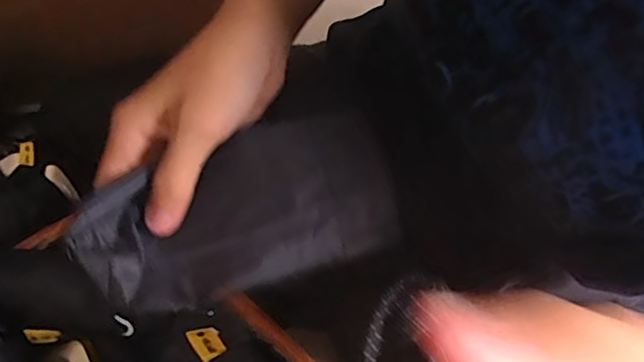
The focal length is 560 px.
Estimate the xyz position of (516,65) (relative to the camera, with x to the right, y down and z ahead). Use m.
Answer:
(0.112, -0.067, 0.324)

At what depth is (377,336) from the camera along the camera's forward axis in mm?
496

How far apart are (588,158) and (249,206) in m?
0.172

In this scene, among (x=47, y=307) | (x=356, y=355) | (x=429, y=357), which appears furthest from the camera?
(x=356, y=355)

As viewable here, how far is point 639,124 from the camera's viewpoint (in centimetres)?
25.1

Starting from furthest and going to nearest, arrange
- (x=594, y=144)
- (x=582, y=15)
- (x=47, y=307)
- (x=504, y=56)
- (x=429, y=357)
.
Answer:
(x=429, y=357)
(x=47, y=307)
(x=504, y=56)
(x=594, y=144)
(x=582, y=15)

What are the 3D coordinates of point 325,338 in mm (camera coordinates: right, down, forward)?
(4, 155, 550)

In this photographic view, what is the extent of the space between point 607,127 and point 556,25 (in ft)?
0.180

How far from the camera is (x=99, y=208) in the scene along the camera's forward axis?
10.40 inches

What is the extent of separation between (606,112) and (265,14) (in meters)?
0.178

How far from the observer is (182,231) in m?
0.280

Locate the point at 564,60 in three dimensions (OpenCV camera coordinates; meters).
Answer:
(0.122, -0.060, 0.282)

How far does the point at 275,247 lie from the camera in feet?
0.949

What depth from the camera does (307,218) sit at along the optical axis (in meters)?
0.292

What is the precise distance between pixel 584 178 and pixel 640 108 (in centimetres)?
4.8

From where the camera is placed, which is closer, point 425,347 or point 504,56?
point 504,56

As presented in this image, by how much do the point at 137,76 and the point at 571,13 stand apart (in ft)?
1.446

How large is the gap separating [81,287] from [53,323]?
33 millimetres

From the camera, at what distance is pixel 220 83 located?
27.6 centimetres

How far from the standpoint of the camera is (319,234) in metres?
0.296

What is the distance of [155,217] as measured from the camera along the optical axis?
0.898ft

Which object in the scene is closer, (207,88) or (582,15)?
(582,15)

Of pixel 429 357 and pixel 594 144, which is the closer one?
pixel 594 144
